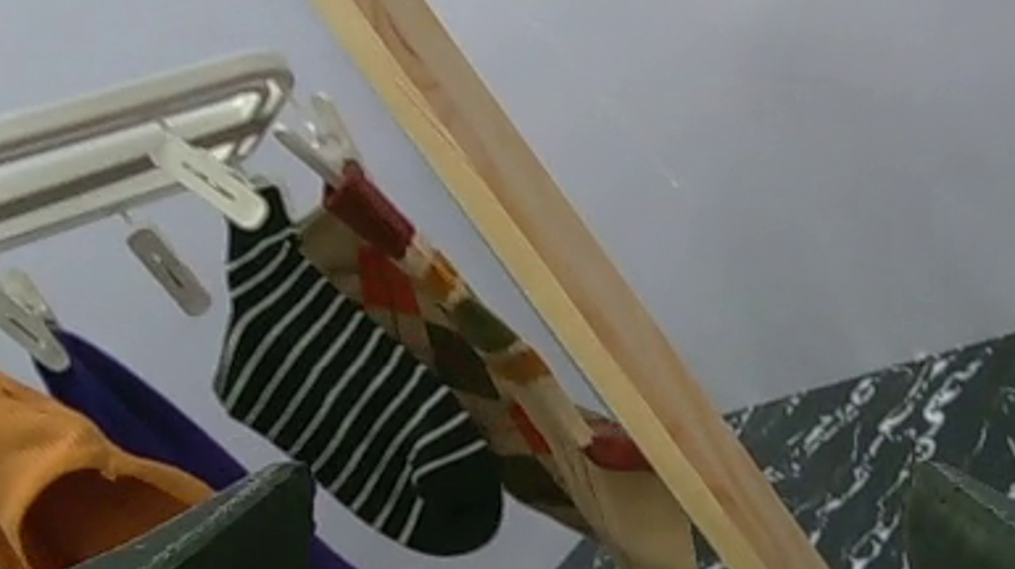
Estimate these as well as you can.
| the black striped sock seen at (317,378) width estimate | 0.071 m |
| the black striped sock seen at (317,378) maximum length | 0.165 m |
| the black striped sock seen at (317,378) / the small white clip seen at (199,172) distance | 0.103 m |
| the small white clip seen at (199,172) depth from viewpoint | 0.447 m |
